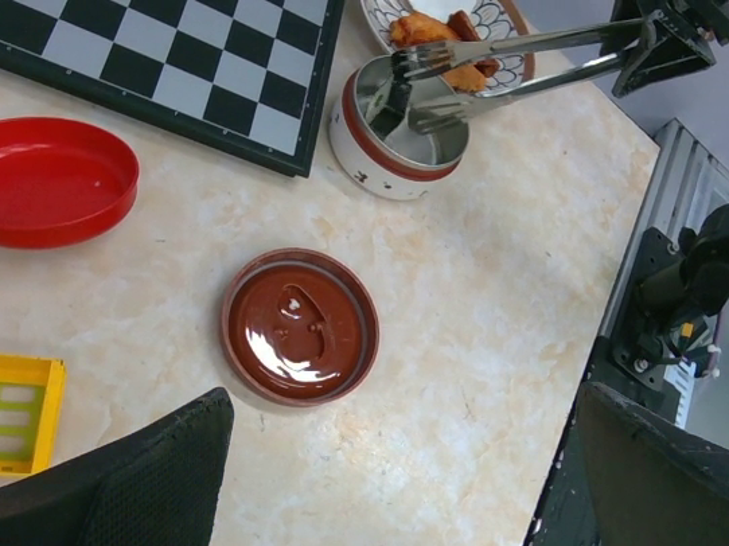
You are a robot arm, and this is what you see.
viewer distance to the lid at x=296, y=319: 42.8 centimeters
jaw tip to the chessboard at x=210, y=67 distance: 39.7 centimeters
estimated depth of the red bowl at x=31, y=175: 37.0 centimeters
